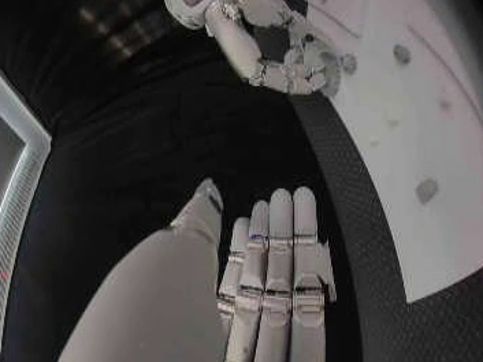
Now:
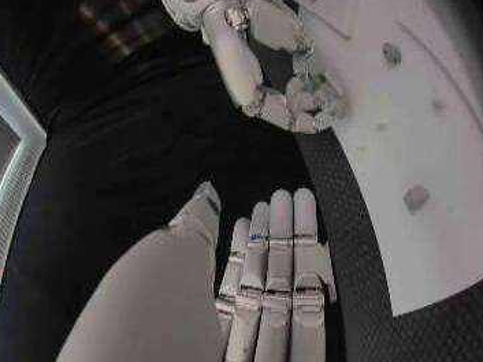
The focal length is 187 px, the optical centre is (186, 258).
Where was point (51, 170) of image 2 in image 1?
[56, 173]
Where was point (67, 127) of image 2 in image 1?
[71, 130]
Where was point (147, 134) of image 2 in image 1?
[152, 134]
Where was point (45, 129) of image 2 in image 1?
[50, 132]
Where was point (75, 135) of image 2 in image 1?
[80, 138]
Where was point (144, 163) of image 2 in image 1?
[150, 162]
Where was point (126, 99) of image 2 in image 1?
[130, 99]
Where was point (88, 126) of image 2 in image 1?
[92, 128]
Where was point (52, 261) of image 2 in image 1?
[60, 263]
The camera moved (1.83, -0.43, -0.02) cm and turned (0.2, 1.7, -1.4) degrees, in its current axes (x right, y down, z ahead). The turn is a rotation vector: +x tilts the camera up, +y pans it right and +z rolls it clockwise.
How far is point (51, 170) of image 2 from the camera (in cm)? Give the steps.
Same point in image 1: (56, 173)
Lens distortion: too large to triangulate
Depth by eye: about 122.0 cm
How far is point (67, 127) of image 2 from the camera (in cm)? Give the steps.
Same point in image 1: (71, 130)
Lens distortion: too large to triangulate
Depth by eye: about 132.3 cm
